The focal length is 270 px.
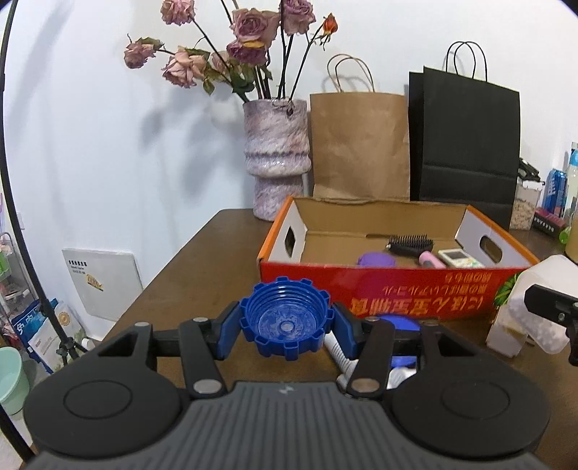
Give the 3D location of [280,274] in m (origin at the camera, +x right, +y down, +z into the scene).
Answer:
(-0.006, 0.031, 0.250)

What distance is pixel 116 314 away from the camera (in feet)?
2.971

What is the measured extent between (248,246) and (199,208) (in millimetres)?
302

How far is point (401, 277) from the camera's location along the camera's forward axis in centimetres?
23.4

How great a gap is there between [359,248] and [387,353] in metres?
0.355

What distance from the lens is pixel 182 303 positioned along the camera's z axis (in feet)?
1.003

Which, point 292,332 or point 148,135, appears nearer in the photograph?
point 292,332

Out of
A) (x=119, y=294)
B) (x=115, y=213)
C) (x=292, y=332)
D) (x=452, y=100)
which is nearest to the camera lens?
(x=292, y=332)

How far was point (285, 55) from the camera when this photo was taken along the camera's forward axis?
14.93 inches

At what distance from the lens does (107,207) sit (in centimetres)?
71.8

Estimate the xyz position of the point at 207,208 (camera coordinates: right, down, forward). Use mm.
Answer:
(-208, -88, 678)

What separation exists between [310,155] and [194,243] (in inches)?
11.97

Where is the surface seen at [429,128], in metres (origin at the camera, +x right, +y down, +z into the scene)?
(0.271, -0.215, 0.429)

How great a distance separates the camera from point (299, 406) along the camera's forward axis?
0.052 meters

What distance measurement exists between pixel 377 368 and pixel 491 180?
57.3 cm

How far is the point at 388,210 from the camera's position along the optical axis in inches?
17.20

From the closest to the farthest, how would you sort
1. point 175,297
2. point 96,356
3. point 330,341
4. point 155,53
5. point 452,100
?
point 96,356 → point 330,341 → point 175,297 → point 452,100 → point 155,53

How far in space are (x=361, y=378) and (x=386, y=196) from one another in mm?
511

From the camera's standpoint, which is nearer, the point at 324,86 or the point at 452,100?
the point at 452,100

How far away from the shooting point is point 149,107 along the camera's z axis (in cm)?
57.8

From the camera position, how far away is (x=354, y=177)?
1.729 feet

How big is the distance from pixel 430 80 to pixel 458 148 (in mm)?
143

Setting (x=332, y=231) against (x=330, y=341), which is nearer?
(x=330, y=341)
